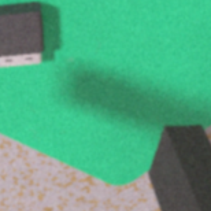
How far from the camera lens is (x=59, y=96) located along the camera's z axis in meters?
0.235

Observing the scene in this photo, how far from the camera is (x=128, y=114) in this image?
252mm

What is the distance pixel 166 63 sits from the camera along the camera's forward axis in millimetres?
232

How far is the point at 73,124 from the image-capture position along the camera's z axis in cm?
25.0
